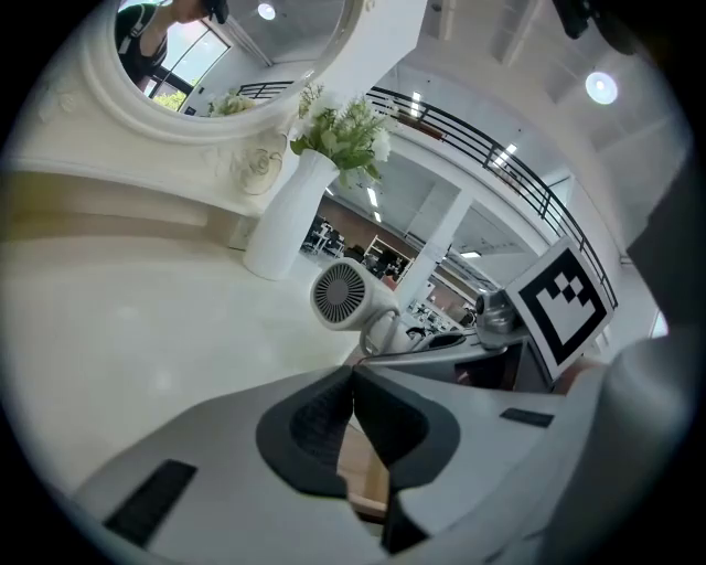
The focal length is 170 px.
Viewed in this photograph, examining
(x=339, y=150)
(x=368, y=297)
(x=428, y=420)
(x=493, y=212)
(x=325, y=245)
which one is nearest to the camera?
(x=428, y=420)

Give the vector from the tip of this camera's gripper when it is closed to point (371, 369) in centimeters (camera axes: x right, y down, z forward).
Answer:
(0.4, 0.3, -1.5)

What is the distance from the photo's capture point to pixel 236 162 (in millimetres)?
276

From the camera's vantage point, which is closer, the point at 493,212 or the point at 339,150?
the point at 339,150

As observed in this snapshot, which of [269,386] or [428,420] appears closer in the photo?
[428,420]

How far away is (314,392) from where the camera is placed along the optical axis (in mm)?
70

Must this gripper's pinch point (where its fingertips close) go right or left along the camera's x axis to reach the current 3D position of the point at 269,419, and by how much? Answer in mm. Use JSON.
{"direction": "left", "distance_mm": 39}

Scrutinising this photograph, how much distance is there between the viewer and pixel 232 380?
0.110m

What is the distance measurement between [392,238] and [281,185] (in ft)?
13.465

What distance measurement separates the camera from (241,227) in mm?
286

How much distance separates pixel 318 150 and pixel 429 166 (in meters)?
2.547

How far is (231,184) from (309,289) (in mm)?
302

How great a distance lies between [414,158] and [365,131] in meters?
2.529

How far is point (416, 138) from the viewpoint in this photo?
193.0 centimetres

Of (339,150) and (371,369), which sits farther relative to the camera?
(339,150)

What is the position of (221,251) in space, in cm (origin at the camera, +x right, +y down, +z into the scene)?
(-24.7, -5.3, 26.5)

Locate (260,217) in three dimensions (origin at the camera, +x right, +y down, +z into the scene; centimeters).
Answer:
(-16.2, -10.9, 26.5)

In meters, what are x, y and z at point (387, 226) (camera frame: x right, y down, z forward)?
(0.948, -1.396, 4.280)

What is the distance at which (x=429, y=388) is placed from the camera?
0.068m

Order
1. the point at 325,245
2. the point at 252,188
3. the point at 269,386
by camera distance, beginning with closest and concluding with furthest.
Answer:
the point at 269,386
the point at 252,188
the point at 325,245

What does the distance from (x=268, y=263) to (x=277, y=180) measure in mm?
287

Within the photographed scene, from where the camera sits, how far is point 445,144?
211.7 centimetres

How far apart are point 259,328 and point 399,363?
160 millimetres

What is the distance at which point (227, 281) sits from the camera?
8.30 inches

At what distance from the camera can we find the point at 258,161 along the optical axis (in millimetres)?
312

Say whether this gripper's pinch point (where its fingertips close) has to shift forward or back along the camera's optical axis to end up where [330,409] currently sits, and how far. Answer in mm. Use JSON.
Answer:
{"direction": "back", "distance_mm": 35}

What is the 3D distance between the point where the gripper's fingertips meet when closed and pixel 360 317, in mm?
40
